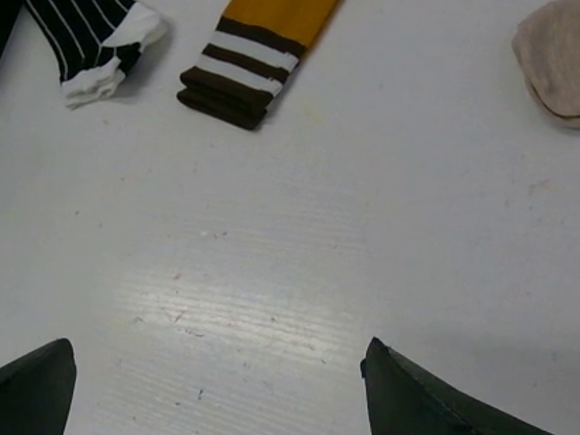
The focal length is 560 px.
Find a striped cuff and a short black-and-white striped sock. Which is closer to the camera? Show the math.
Striped cuff: pixel (245, 65), depth ≈ 38.1 cm
Short black-and-white striped sock: pixel (99, 30), depth ≈ 44.6 cm
Comparison: 38.1 < 44.6
Closer: striped cuff
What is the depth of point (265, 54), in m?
0.377
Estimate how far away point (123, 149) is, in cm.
41.1
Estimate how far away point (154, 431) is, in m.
0.340
